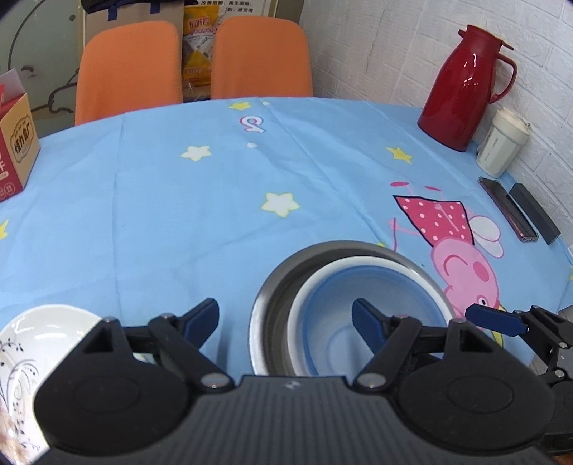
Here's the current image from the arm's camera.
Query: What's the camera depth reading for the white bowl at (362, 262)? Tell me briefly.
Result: Looks like 16.6 cm.
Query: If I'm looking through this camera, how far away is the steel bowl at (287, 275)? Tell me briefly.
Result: 15.6 cm from the camera.
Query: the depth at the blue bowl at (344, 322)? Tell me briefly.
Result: Maybe 18.8 cm.
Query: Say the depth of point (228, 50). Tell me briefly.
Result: Close to 69.5 cm.
